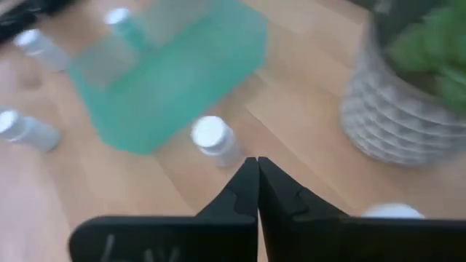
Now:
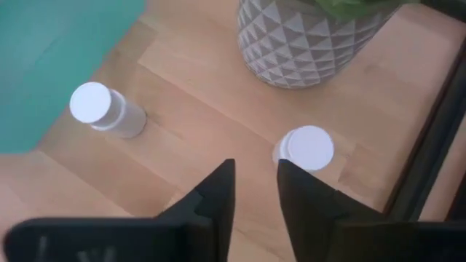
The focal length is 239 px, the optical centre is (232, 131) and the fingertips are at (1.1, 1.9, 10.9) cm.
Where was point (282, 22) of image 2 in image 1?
[396, 103]
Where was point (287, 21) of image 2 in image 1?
[402, 103]
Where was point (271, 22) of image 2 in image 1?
[384, 100]
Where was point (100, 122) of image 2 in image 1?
[209, 148]
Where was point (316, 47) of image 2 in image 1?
[426, 131]
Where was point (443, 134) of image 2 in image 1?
out of view
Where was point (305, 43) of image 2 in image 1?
[416, 125]
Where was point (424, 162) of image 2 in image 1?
out of view
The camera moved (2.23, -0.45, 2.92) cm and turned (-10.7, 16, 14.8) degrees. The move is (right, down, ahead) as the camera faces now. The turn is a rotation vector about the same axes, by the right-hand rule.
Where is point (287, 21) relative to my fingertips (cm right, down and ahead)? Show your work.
Same point in image 1: (402, 103)
Lens distortion: small, but there's too little parallax to triangulate reliably
Estimated depth: about 16.1 cm
Right of the camera = (x - centre x) * depth / focal length = (287 - 232) * 16.1 / 239 = 3.7 cm
Down from the camera = (y - centre y) * depth / focal length = (21 - 131) * 16.1 / 239 = -7.4 cm
Offset = (right, down, depth) - fingertips = (3.7, -7.4, 16.1) - (1.1, 1.9, 10.9) = (2.6, -9.3, 5.2) cm
Would the fingertips close on that exact spot? no
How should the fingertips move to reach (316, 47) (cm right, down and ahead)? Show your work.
Same point in image 1: (426, 131)
Lens distortion: small, but there's too little parallax to triangulate reliably
Estimated depth: about 17.7 cm
Right of the camera = (x - centre x) * depth / focal length = (316 - 232) * 17.7 / 239 = 6.2 cm
Down from the camera = (y - centre y) * depth / focal length = (47 - 131) * 17.7 / 239 = -6.2 cm
Offset = (right, down, depth) - fingertips = (6.2, -6.2, 17.7) - (1.1, 1.9, 10.9) = (5.1, -8.1, 6.8) cm
Would the fingertips close on that exact spot? no
